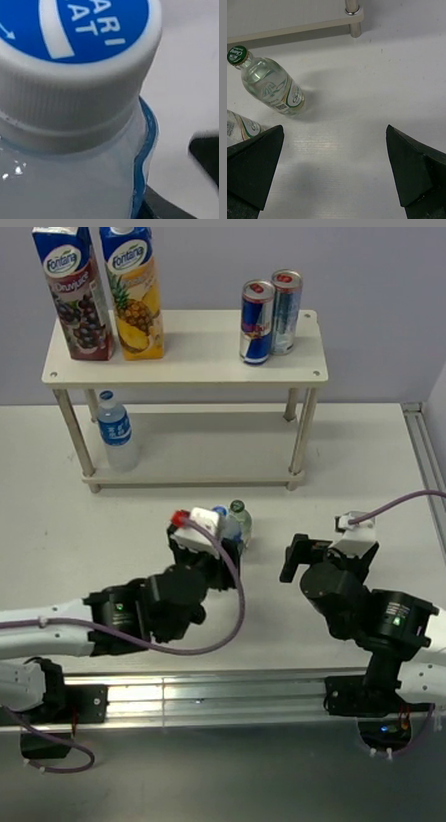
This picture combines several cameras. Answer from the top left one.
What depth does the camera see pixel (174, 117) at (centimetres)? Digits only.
49.0
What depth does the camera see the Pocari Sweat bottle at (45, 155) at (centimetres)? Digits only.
7.3
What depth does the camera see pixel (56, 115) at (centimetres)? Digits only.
6.3
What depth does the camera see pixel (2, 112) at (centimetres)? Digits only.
6.5
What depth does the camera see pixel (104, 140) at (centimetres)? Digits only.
7.4
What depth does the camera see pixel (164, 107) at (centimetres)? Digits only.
49.5
